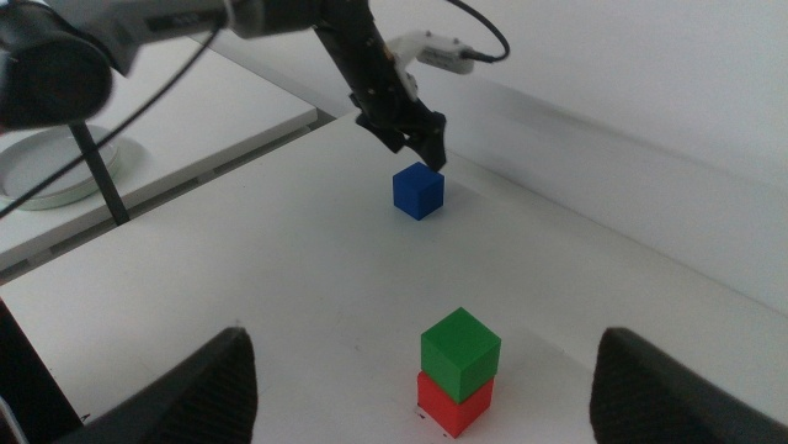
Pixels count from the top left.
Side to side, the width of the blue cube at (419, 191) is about 6.9 cm.
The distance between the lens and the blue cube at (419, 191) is 73.0 cm.
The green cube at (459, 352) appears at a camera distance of 46.4 cm.
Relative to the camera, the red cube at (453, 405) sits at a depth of 49.1 cm.
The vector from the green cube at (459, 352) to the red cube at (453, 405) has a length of 5.9 cm.
